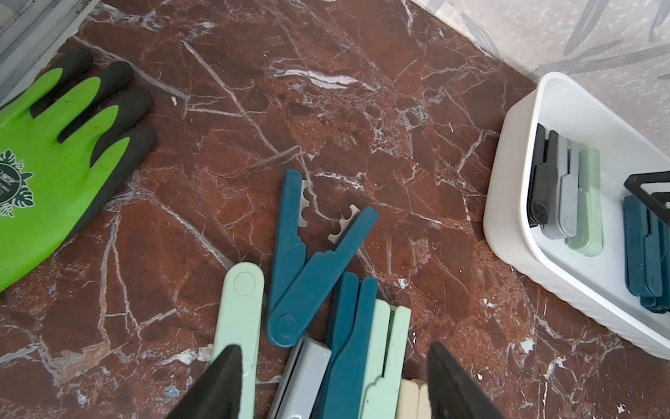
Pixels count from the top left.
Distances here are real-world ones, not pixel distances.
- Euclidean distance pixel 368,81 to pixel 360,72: 0.5in
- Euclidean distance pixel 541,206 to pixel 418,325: 8.4in
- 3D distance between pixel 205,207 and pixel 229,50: 6.2in
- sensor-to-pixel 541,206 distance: 14.9in
